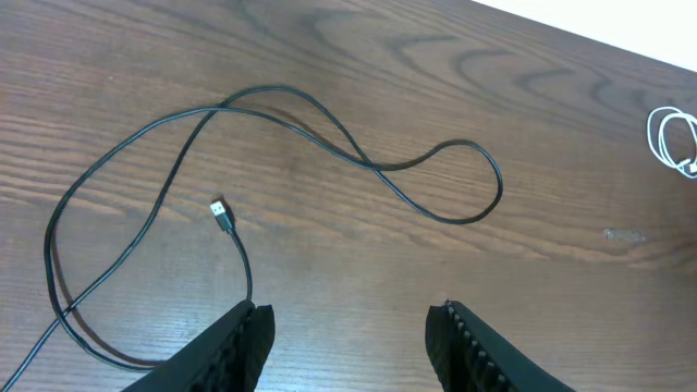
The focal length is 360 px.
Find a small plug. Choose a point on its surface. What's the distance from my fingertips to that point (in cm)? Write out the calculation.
Where the fingertips would meet: at (347, 321), depth ~ 9.5 cm
Small plug: at (221, 210), depth ~ 36.1 cm
Ahead = object depth - fingertip depth = 36.1 - 9.5 = 26.6 cm
Right of the fingertips ~ -13.1 cm
Down from the fingertips ~ -1.9 cm
Distance = sqrt(ahead**2 + right**2 + down**2) = sqrt(26.6**2 + (-13.1)**2 + (-1.9)**2) = 29.7 cm
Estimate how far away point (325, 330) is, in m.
0.381
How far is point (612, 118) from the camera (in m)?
0.545
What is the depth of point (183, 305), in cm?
34.6
